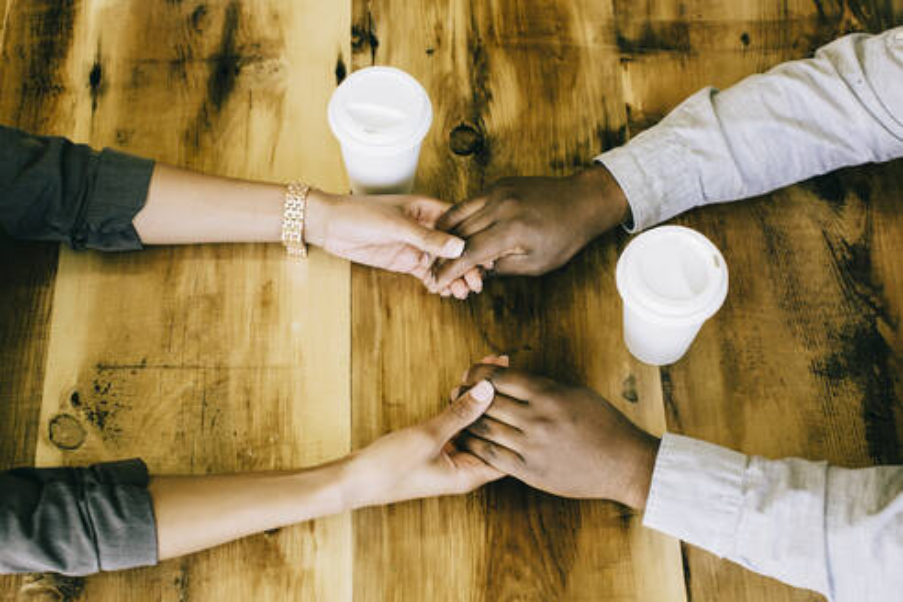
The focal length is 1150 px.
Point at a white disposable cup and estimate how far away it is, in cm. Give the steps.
Pixel: (668, 290)
Edges: (650, 362), (685, 228)
Span in pixels = sqrt((685 - 650)^2 + (362 - 228)^2) = 138 px
Real span: about 10.8 cm
Depth = focal length * real span / span in pixels = 1150 * 10.8 / 138 = 90.0 cm
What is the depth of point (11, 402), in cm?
100.0
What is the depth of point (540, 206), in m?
1.009
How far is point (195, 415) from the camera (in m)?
0.999
